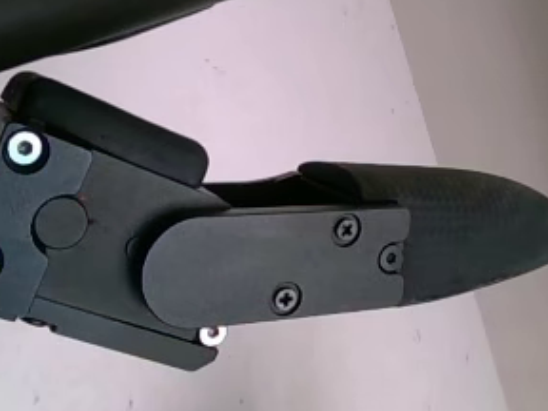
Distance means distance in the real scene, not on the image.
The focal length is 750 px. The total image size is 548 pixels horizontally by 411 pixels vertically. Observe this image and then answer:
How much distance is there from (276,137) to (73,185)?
27.3 centimetres

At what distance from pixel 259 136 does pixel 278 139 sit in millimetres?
19

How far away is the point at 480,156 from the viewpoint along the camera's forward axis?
0.588 m

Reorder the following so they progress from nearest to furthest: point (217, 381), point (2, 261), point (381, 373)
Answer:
point (2, 261)
point (217, 381)
point (381, 373)

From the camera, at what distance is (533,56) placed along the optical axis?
54.8 cm

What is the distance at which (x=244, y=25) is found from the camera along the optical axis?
339mm

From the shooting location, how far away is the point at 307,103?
0.385 m

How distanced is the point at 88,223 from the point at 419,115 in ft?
1.634

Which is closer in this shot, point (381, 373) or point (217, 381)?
point (217, 381)

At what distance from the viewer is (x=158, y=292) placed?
8.5 centimetres

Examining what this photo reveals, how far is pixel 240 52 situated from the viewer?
33.1cm

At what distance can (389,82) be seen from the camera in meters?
0.505

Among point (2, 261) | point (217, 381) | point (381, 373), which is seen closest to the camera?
point (2, 261)

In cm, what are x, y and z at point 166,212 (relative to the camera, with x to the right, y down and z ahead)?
(-1.2, 0.1, 8.5)

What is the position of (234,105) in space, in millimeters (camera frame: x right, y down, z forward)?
(-17, -43, 319)

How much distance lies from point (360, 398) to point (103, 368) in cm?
18.3

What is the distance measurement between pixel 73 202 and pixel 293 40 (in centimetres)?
31.6

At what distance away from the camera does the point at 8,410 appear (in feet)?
0.624

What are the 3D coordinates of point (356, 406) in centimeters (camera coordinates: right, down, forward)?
(3.9, 9.5, 36.9)

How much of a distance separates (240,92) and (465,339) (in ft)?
0.949

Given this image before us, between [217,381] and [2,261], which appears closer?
[2,261]

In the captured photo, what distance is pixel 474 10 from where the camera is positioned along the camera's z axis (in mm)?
545
